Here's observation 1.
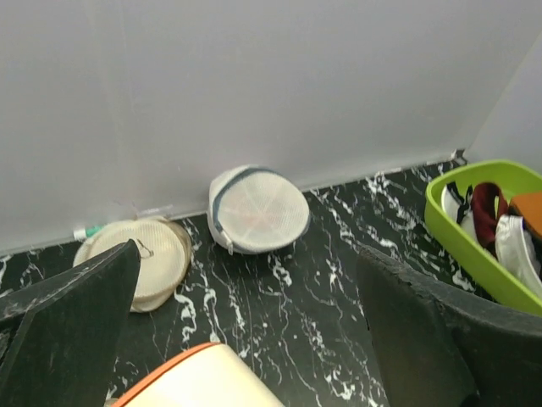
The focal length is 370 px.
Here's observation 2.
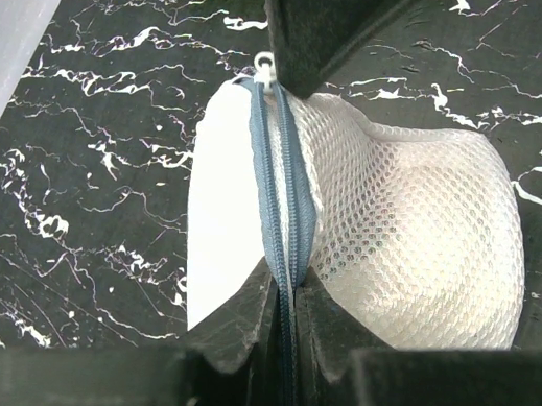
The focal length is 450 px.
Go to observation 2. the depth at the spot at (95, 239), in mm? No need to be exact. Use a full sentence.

Judging by eye, the spot at (95, 239) is 427 mm from the camera.

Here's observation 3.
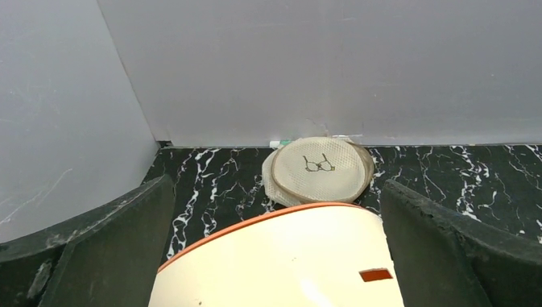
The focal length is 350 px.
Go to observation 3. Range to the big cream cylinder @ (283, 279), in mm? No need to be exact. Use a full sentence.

The big cream cylinder @ (283, 279) is at a depth of 197 mm.

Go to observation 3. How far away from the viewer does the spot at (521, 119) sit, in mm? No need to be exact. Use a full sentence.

The camera is separated from the spot at (521, 119) by 607 mm.

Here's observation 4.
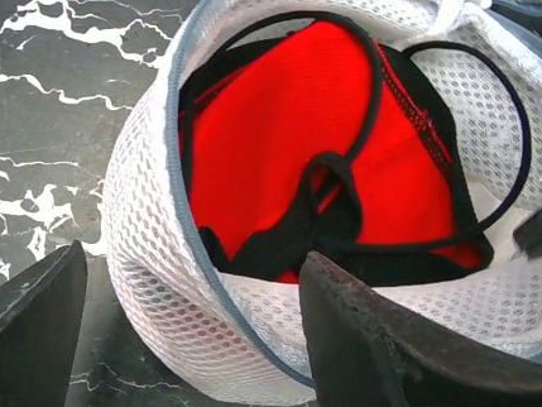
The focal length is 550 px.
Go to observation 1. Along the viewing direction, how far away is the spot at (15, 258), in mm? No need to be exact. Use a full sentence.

The estimated depth of the spot at (15, 258) from the camera is 594 mm.

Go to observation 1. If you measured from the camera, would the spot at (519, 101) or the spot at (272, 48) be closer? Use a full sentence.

Comparing how far the spot at (519, 101) and the spot at (272, 48) are from the camera, the nearer is the spot at (272, 48).

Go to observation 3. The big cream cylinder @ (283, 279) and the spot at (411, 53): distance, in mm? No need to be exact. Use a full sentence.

The spot at (411, 53) lies at a distance from the big cream cylinder @ (283, 279) of about 496 mm.

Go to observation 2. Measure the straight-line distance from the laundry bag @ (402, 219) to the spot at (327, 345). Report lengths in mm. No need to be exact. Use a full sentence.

A string stretched from the laundry bag @ (402, 219) to the spot at (327, 345) would measure 86 mm.

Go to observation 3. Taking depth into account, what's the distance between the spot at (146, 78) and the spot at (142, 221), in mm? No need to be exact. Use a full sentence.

The segment joining the spot at (146, 78) and the spot at (142, 221) has a length of 613 mm.

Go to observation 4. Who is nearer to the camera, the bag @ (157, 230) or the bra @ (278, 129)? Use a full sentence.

The nearer to the camera, of the bag @ (157, 230) and the bra @ (278, 129), is the bag.

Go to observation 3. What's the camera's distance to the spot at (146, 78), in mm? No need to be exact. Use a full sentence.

The image puts the spot at (146, 78) at a depth of 674 mm.

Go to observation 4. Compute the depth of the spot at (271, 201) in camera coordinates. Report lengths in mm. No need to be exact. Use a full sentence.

Measured from the camera, the spot at (271, 201) is 217 mm away.

